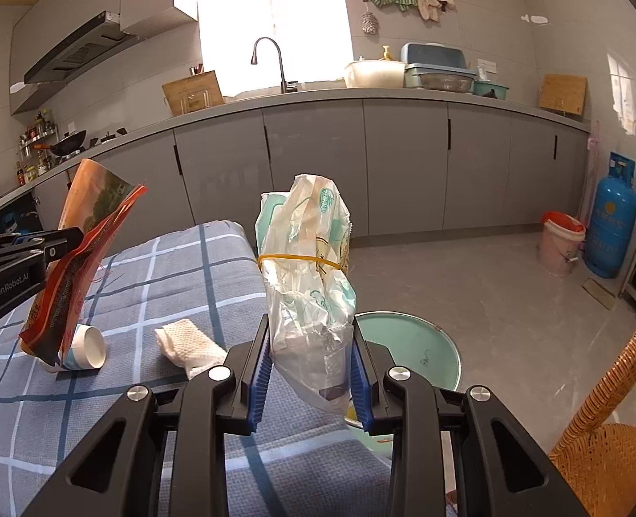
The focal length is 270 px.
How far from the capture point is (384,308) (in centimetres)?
101.1

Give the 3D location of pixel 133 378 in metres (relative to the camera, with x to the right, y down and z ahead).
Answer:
(-0.196, 0.131, 0.226)

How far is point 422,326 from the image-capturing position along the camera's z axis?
41.3 centimetres

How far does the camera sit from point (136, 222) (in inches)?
48.89

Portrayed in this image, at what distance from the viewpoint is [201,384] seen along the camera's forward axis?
7.0 centimetres

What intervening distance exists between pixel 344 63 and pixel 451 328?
1541 mm

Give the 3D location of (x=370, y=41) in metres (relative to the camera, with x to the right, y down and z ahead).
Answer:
(0.341, -1.318, 1.266)

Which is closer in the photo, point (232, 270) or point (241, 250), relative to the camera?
point (232, 270)

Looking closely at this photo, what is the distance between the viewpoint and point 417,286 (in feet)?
3.580

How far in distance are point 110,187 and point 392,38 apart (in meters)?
1.817

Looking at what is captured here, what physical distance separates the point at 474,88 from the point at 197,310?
1596mm

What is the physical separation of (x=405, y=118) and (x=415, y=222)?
0.514 m

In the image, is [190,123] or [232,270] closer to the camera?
[232,270]

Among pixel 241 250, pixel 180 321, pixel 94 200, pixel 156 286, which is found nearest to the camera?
pixel 94 200

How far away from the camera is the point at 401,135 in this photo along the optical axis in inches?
42.68

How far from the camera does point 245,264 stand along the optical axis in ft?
1.358

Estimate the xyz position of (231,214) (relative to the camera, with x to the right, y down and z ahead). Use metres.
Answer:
(-0.411, -0.209, 1.251)

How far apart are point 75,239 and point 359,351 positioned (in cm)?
18.4

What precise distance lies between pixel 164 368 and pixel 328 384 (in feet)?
0.752

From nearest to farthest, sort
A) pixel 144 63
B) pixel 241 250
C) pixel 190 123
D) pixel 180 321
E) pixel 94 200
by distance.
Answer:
pixel 94 200
pixel 180 321
pixel 241 250
pixel 190 123
pixel 144 63

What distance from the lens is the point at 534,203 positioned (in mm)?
1249

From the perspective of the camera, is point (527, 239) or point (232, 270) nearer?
point (232, 270)

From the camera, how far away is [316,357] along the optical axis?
100mm
